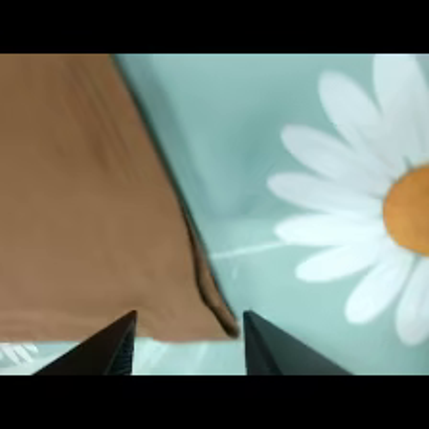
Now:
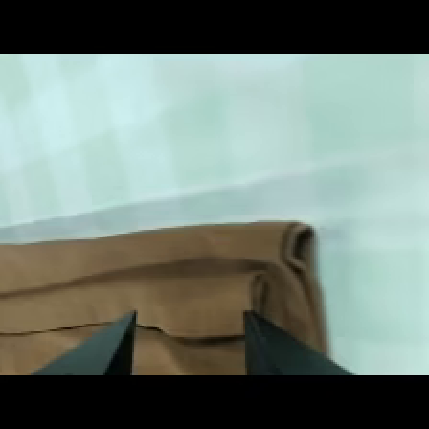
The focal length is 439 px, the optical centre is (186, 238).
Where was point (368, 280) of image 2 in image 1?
out of view
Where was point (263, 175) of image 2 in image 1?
out of view
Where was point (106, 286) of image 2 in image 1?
out of view
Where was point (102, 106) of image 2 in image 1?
out of view
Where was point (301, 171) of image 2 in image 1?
out of view
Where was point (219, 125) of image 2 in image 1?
out of view
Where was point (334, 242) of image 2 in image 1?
out of view
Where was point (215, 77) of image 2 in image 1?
out of view
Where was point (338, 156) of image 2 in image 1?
out of view
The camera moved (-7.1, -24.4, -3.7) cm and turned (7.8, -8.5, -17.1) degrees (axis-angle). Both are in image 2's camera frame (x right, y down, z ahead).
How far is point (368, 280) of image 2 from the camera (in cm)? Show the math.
Match in image 1: out of view, so can't triangulate
Depth by eye: about 18.3 cm
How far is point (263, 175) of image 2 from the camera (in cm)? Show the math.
Match in image 1: out of view, so can't triangulate
Depth by eye: about 20.1 cm
